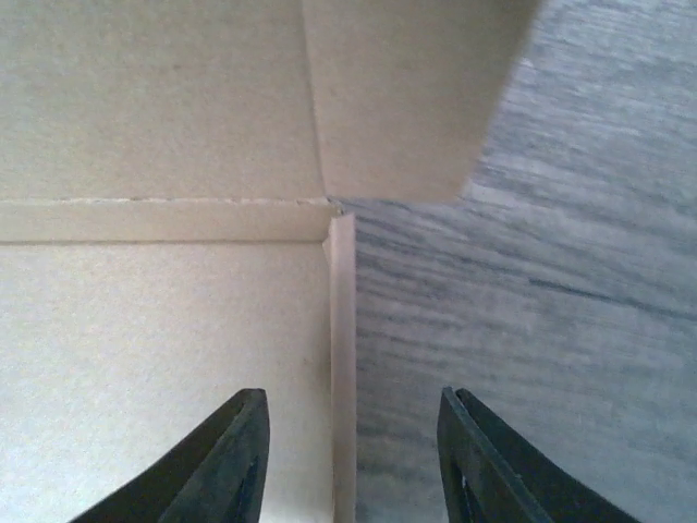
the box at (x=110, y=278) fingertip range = 87 mm.
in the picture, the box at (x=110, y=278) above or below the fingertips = Above.
